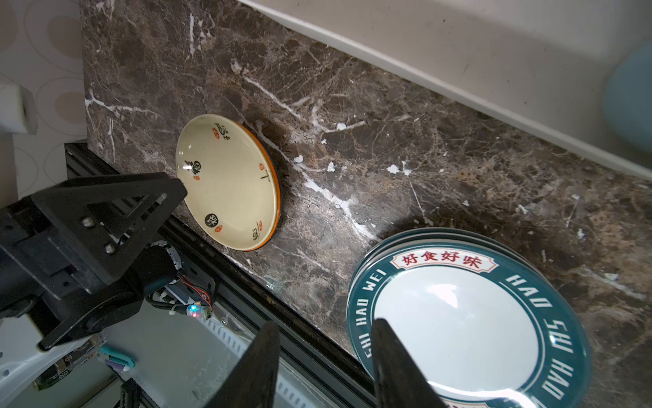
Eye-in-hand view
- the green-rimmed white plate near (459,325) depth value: 21 cm
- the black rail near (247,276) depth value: 34 cm
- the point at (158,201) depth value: 19 cm
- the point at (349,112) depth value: 22 cm
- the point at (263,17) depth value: 23 cm
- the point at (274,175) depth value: 24 cm
